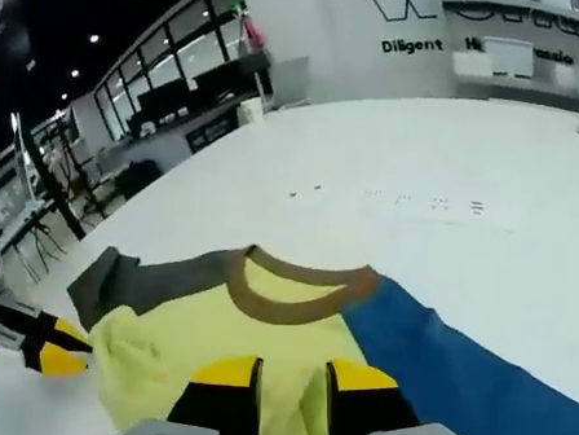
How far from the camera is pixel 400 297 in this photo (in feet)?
0.598

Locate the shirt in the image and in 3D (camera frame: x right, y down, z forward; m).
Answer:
(247,338), at (-0.031, 0.090, 0.189)

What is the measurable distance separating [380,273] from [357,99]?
2468mm

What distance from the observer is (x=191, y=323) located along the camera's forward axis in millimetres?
215

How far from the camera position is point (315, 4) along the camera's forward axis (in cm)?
177.5

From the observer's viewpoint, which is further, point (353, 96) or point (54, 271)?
point (353, 96)

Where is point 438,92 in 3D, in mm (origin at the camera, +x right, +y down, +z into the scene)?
(1260, -1081, 1909)

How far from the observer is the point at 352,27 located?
194.7 centimetres

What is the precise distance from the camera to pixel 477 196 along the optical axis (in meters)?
0.258

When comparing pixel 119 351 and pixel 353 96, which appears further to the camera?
pixel 353 96

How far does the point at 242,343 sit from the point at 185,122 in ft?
7.204

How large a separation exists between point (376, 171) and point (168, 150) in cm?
215.3

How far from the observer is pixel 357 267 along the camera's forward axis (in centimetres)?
22.6

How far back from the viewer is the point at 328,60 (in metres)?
2.069

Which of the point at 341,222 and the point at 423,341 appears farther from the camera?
the point at 341,222

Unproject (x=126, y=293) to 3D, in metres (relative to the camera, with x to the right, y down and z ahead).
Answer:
(-0.196, 0.088, 0.277)

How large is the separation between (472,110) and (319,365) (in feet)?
2.219

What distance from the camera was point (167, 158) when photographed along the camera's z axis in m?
2.182
